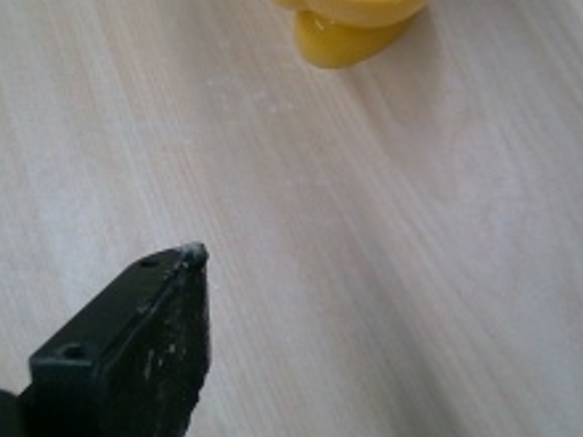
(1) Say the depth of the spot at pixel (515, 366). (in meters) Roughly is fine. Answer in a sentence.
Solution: Along the camera's viewing axis, the spot at pixel (515, 366) is 0.17 meters out.
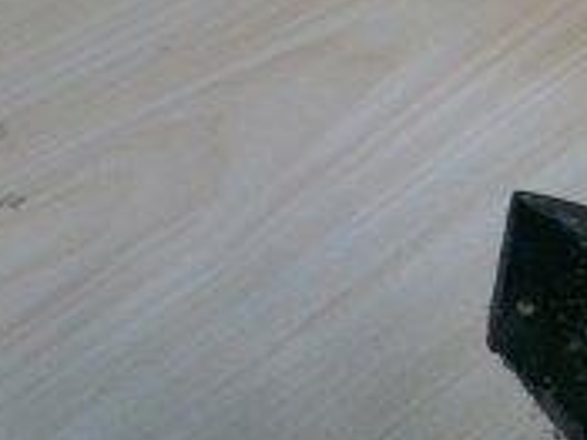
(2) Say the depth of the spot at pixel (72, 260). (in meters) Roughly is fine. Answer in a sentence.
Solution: Along the camera's viewing axis, the spot at pixel (72, 260) is 0.18 meters out.
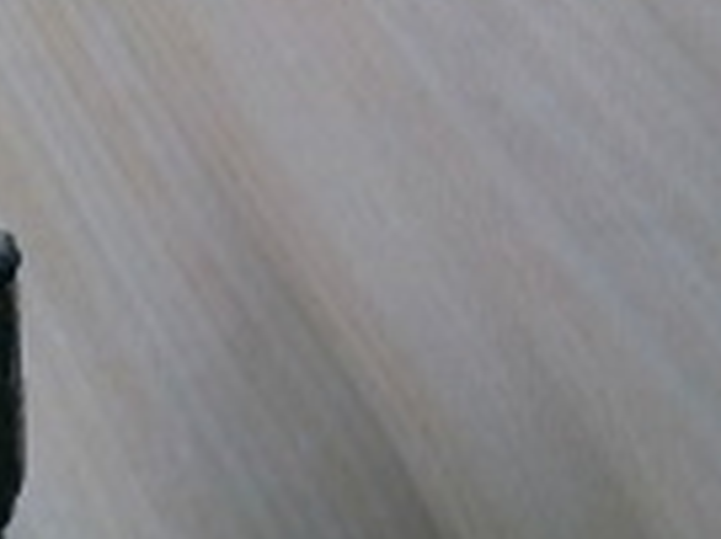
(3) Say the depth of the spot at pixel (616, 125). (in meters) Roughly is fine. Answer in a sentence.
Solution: Along the camera's viewing axis, the spot at pixel (616, 125) is 0.16 meters out.
